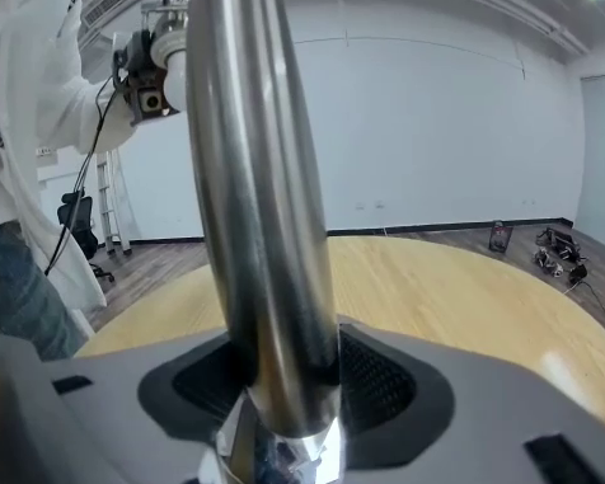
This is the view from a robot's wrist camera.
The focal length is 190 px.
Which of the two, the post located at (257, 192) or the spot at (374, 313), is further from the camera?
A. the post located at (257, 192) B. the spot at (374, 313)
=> B
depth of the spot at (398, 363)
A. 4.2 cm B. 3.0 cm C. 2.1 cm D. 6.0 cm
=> D
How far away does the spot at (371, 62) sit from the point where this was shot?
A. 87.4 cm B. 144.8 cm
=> B
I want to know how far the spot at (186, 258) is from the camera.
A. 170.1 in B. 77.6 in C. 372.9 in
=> B
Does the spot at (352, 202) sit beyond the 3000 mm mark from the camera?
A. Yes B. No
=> B
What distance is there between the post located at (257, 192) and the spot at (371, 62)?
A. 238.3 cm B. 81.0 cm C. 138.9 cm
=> A
